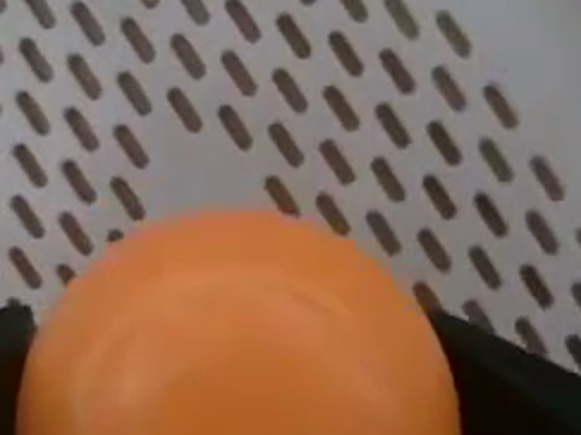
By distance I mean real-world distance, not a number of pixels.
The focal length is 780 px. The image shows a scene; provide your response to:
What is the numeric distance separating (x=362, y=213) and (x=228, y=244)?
0.058 meters

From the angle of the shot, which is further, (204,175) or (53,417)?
(204,175)

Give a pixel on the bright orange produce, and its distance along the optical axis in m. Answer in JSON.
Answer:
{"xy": [235, 419], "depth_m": 0.069}

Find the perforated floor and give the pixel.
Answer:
(118, 46)

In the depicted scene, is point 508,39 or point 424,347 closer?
point 424,347

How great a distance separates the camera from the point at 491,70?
0.132 m

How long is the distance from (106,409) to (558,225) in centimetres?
8.9

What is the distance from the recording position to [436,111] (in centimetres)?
13.1

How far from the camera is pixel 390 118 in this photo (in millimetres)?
130

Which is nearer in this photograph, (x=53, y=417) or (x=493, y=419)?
(x=53, y=417)

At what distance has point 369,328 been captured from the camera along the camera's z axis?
7.4cm

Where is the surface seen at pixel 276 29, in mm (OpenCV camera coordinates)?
(-3, -31, 128)

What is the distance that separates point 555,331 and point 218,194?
5.9 centimetres

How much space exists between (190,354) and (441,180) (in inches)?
2.85

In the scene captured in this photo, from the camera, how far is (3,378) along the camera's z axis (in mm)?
83

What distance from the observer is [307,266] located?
7.6cm

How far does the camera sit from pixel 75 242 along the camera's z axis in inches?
5.02

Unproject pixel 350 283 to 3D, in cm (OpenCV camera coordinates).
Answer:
(0.5, 0.6, 7.7)

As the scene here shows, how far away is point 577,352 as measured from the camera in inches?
5.29
